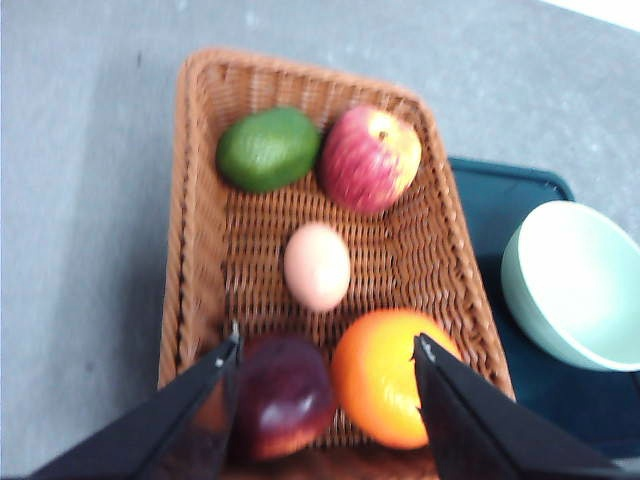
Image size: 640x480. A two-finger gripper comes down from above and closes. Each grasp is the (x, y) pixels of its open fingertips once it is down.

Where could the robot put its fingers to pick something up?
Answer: [[264, 272], [353, 280]]

